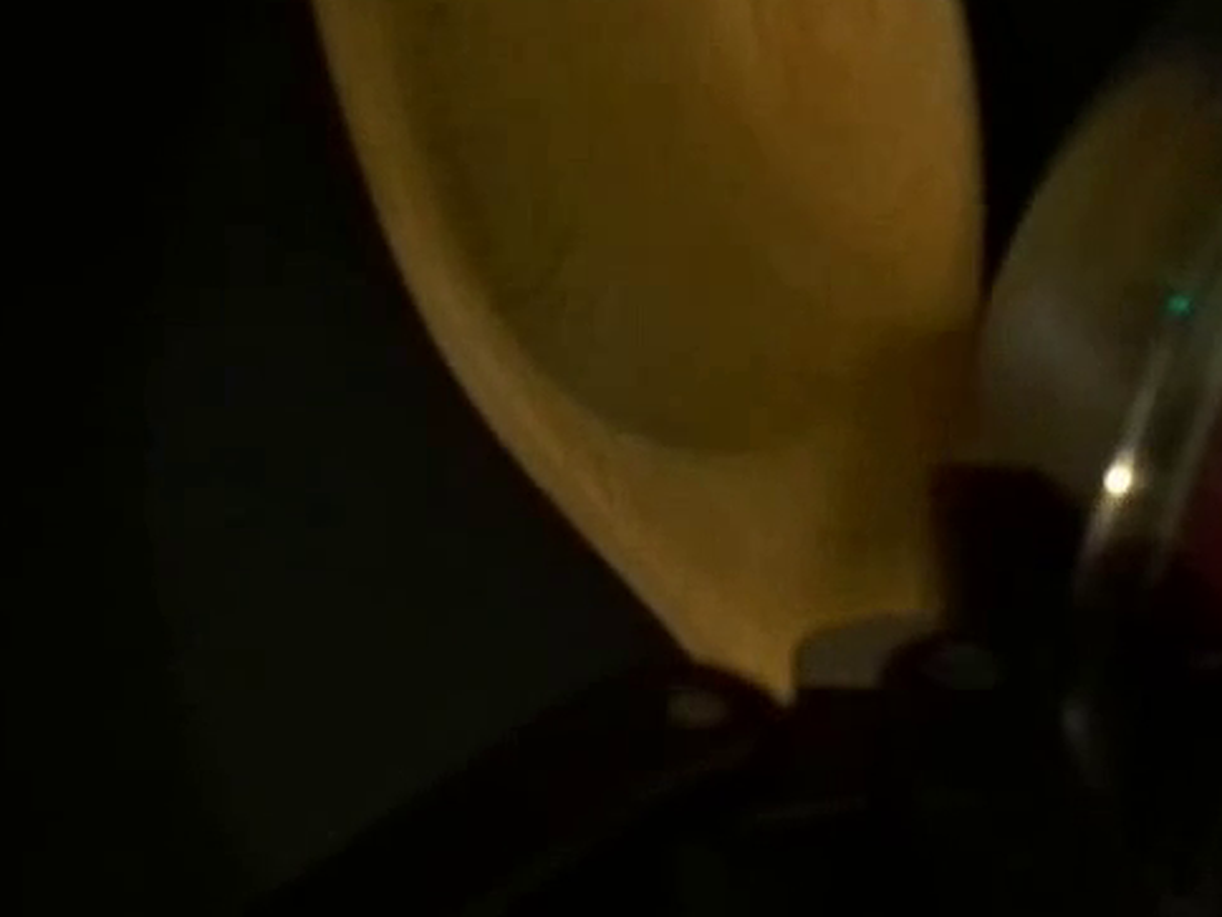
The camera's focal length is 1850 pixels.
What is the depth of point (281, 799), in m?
0.236
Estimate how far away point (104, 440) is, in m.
0.210
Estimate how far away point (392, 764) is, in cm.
24.1
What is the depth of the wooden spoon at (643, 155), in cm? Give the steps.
Physical span ≈ 7.2 cm
Endpoints: (384, 230), (971, 62)
Span in pixels = sqrt((971 - 384)^2 + (230 - 62)^2) = 611 px
Distance = focal length * physical span / span in pixels = 1850 * 7.2 / 611 = 21.8 cm
